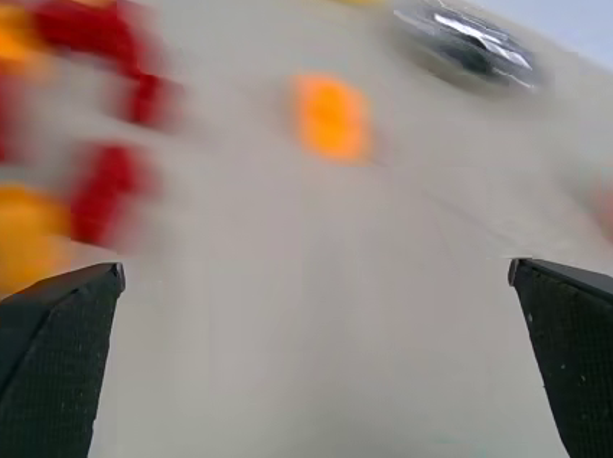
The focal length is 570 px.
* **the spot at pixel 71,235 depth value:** 0.255 metres.
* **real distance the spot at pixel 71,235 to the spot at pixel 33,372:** 0.204 metres.
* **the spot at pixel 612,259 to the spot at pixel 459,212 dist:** 0.116 metres.
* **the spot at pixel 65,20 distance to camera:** 0.333 metres.
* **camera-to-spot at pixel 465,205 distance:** 0.408 metres.
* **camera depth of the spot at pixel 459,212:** 0.399 metres.
